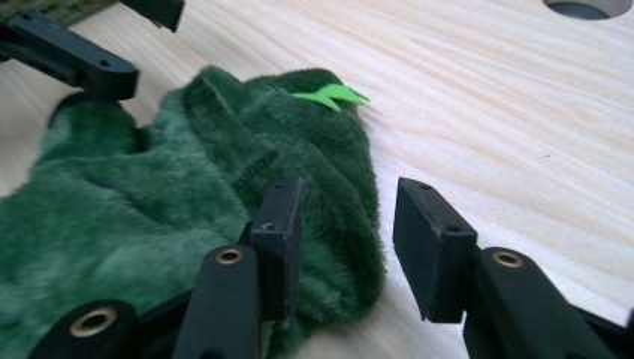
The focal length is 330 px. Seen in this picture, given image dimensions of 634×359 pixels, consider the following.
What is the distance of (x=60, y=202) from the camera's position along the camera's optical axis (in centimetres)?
12.1

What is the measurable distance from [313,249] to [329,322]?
0.035m

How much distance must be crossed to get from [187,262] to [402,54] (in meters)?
0.174

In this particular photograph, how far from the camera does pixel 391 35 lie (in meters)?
0.212

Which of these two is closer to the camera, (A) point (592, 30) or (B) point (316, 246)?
(B) point (316, 246)

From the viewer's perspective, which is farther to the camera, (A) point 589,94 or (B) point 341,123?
(A) point 589,94

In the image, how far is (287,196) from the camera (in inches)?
3.28

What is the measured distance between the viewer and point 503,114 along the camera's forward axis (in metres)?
0.168

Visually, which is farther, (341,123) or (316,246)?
(341,123)

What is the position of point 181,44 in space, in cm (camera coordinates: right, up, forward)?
(-10.0, 10.0, 23.9)

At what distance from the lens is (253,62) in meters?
0.217

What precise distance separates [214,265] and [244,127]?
3.14 inches

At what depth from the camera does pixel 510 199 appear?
0.144m

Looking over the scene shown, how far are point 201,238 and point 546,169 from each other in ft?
0.496

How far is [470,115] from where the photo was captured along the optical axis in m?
0.170

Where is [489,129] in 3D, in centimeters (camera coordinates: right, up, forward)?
(8.8, 2.5, 16.4)

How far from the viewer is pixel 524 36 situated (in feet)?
0.640
